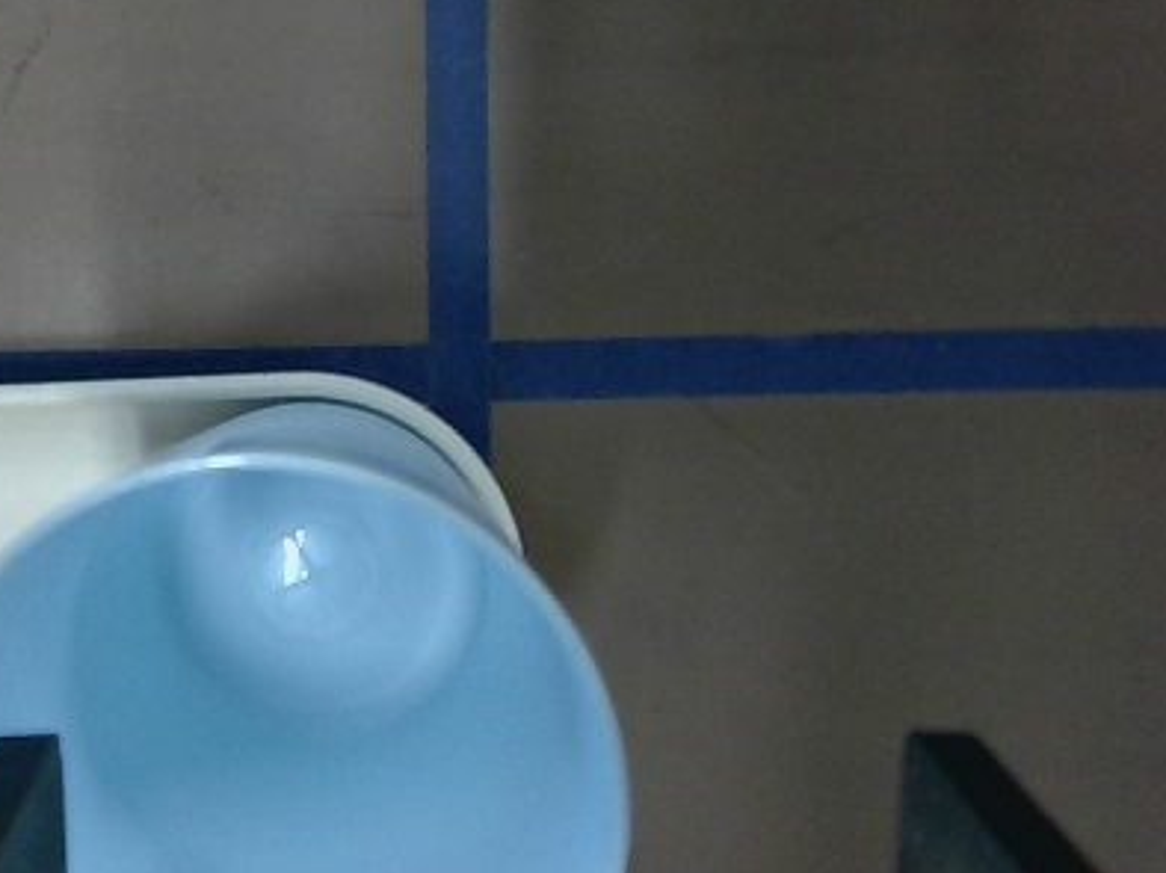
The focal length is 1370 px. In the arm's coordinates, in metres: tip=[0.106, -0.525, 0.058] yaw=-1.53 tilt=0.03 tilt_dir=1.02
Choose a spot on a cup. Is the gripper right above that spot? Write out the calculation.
Cup: at (312, 685)
Where the gripper would land: (477, 611)
Offset right in the picture ≈ -0.027 m
Offset up in the picture ≈ -0.013 m
Picture right, in the arm's axes = (cos(yaw), sin(yaw)) = (cos(-1.53), sin(-1.53)) = (0.041, -0.999)
Picture up, in the arm's axes = (-sin(yaw), cos(yaw)) = (0.999, 0.041)
Move = offset right × picture right + offset up × picture up = -0.027 × (0.041, -0.999) + (-0.013) × (0.999, 0.041) = (-0.014, 0.026) m
Goal = tip + move = (0.106, -0.525) + (-0.014, 0.026) = (0.092, -0.499) m
Distance to move = √((-0.014)² + 0.026²) = 0.030 m
Lined up (within 0.02 m)? 0.030 ≥ 0.02, so no
